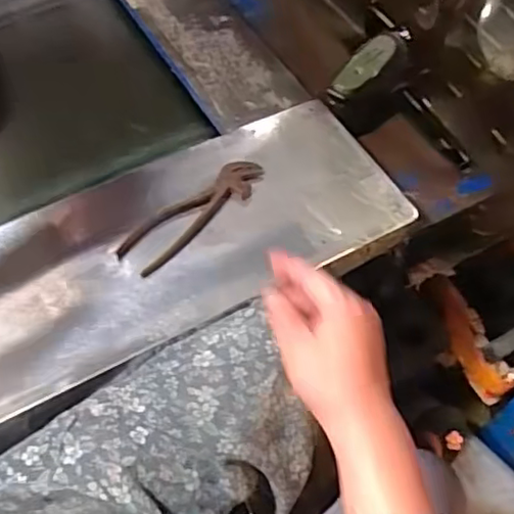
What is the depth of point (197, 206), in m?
0.741
